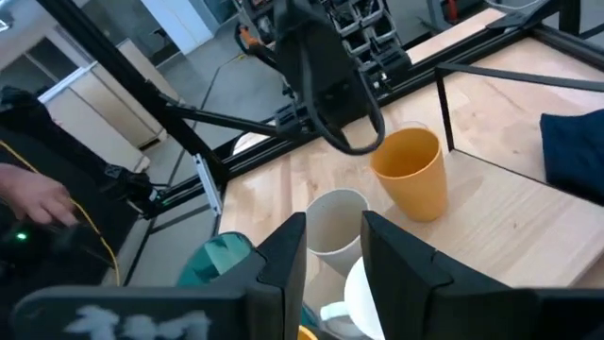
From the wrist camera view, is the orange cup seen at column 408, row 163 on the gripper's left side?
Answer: no
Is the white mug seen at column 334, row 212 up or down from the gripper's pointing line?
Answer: down
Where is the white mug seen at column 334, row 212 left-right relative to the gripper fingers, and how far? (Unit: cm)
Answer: right by 2.5 cm
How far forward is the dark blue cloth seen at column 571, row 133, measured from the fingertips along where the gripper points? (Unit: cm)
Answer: 25.2 cm
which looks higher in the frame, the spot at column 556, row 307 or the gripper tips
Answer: the gripper tips
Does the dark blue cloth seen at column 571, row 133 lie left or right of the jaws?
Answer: right
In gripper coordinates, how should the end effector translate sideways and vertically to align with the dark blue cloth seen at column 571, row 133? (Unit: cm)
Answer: right by 30.3 cm, down by 2.7 cm
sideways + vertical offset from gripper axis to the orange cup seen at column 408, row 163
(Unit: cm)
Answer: right by 11.7 cm, down by 6.6 cm
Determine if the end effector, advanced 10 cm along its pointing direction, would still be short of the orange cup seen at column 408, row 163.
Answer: yes
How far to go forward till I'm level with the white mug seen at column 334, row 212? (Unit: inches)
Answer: 8.4 in
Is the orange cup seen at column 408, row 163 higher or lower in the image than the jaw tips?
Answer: higher
